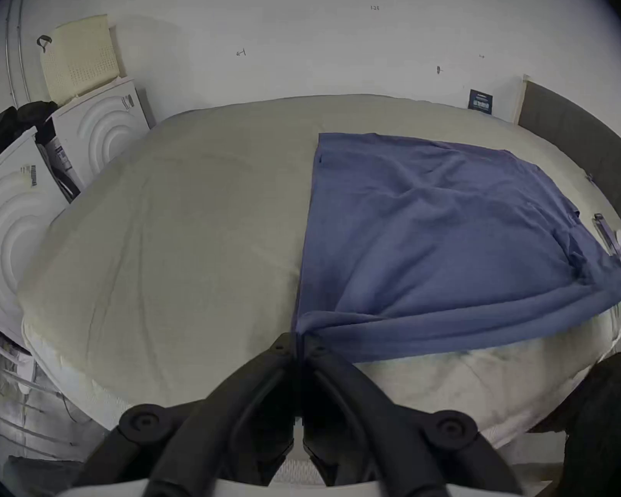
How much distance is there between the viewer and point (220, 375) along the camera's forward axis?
156 millimetres

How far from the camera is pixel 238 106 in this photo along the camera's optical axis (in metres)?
0.786

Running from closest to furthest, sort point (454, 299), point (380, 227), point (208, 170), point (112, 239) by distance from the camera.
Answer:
point (454, 299)
point (380, 227)
point (112, 239)
point (208, 170)

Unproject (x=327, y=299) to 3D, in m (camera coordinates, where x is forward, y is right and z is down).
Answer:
(0.194, 0.015, 0.046)

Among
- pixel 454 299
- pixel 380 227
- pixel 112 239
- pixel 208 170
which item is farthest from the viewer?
pixel 208 170

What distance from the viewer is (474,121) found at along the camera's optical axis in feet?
2.021

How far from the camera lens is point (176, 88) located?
819 mm

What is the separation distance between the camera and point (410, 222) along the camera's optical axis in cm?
23.1

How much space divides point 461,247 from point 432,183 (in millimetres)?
114

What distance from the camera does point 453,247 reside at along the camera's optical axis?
21.5 centimetres

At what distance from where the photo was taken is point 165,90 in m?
0.813

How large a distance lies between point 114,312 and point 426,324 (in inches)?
13.42

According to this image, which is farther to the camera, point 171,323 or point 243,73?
point 243,73

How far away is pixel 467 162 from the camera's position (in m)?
0.322

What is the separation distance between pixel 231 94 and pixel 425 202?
3.630 feet

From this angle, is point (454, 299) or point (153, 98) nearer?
point (454, 299)

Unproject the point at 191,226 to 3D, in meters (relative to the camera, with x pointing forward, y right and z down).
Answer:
(0.275, -0.166, -0.030)

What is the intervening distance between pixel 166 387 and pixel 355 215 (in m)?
0.270

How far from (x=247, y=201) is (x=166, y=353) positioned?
0.221m

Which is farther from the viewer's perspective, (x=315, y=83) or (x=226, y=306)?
(x=315, y=83)

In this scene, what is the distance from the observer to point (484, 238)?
22.0 cm

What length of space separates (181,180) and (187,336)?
0.316 m

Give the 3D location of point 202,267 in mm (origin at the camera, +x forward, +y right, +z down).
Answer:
(229, -123, 22)
